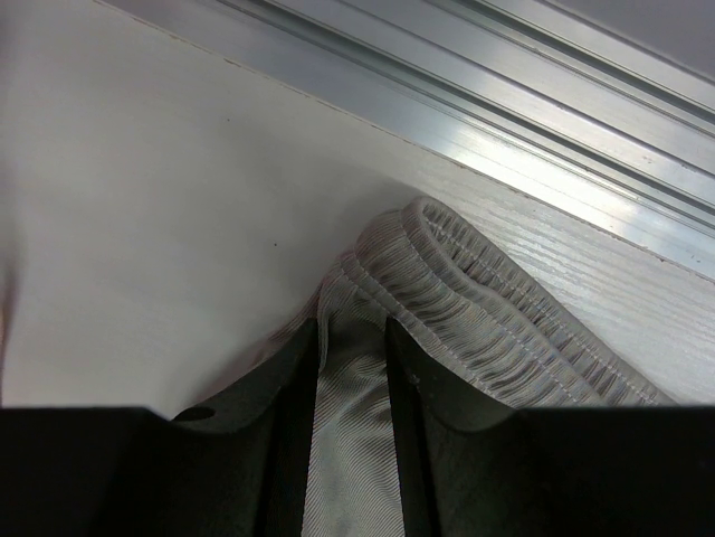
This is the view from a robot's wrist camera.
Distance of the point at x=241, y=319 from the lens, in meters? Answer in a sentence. Along the camera's viewing axis, the point at x=241, y=319 is 0.158 meters out.
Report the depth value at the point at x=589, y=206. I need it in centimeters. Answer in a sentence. The point at x=589, y=206 sits 15.1 centimeters from the camera.
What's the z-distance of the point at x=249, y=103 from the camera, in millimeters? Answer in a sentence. The point at x=249, y=103 lies at roughly 142 millimeters from the camera.
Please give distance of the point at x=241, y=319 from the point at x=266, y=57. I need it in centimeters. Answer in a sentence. From the point at x=241, y=319 to the point at x=266, y=57 it is 9.0 centimeters.
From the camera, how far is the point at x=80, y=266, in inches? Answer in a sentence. From the lens, the point at x=80, y=266 is about 6.2 inches away.
